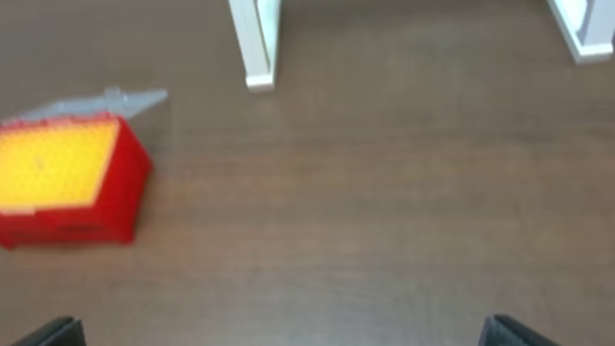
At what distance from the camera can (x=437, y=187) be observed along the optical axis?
1.149 ft

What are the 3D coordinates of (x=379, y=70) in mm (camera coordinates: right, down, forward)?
(65, -94, 430)

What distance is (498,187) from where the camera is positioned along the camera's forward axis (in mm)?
343

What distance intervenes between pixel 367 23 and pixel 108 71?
277mm

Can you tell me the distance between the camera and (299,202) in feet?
1.179

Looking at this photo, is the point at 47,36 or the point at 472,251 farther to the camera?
the point at 47,36

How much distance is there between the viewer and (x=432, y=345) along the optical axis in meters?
0.286

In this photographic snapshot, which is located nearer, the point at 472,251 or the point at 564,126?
the point at 472,251

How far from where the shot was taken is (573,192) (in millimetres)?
333

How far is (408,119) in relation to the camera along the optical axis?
0.392m

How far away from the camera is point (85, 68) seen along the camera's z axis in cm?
49.6

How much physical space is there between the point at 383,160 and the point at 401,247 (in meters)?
0.076

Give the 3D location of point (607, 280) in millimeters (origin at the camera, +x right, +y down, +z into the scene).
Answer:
(185, 66, 295)

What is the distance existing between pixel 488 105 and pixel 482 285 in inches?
6.16

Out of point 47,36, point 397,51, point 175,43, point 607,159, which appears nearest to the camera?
point 607,159

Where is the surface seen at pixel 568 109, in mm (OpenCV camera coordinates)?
(204, -49, 374)

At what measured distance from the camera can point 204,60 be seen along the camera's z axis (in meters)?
0.475

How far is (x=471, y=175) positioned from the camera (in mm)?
353

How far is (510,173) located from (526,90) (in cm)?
8.7

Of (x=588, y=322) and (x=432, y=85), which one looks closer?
(x=588, y=322)

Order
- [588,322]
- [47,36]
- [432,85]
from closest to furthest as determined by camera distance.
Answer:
[588,322] < [432,85] < [47,36]

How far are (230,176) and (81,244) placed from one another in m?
0.132

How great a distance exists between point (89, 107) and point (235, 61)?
0.153 metres
